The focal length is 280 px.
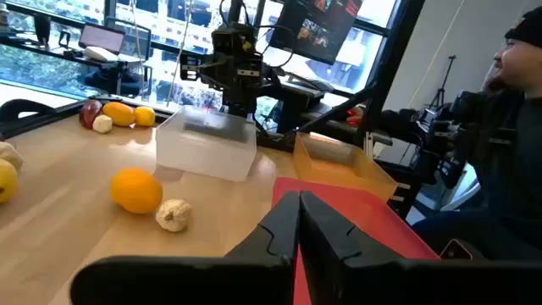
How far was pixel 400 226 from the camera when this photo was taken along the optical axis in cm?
41.3

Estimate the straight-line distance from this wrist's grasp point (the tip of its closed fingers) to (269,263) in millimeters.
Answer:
75

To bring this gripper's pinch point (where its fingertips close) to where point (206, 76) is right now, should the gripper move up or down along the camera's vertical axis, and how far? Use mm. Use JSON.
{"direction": "up", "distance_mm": 170}

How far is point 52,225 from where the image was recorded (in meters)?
0.307

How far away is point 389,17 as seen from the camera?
124.88 inches

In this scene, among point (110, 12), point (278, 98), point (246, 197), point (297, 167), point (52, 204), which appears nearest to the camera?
point (52, 204)

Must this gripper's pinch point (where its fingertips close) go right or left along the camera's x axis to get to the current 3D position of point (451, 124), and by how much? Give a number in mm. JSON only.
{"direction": "right", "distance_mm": 455}

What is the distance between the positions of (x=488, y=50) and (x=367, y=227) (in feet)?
11.284

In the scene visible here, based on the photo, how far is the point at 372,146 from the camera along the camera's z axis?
756 millimetres

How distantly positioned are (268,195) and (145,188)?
22.4 cm

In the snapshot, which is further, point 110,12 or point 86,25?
point 110,12

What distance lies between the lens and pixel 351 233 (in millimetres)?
70

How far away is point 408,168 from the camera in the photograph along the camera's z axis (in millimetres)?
854

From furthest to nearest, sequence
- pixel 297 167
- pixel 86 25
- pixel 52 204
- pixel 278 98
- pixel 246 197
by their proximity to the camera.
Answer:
pixel 86 25
pixel 278 98
pixel 297 167
pixel 246 197
pixel 52 204

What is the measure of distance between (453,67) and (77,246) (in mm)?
3621

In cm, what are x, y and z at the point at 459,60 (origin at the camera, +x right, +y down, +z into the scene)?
(201.8, -102.8, 294.9)

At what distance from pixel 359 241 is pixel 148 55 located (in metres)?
3.398

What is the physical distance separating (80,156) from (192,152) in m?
0.184

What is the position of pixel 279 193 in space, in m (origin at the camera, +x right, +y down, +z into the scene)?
(0.010, 0.060, 0.429)

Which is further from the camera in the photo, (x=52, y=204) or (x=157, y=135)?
(x=157, y=135)

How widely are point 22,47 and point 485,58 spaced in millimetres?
4003

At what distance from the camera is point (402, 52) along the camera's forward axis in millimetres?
688

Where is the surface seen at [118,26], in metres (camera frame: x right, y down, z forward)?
(-1.620, -1.348, 2.848)

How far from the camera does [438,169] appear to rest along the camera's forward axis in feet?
2.692

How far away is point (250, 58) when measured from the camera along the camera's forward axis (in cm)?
56.2

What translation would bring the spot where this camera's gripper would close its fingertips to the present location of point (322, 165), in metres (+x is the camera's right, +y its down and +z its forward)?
(0.120, 0.009, 0.627)

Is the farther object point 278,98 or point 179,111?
point 278,98
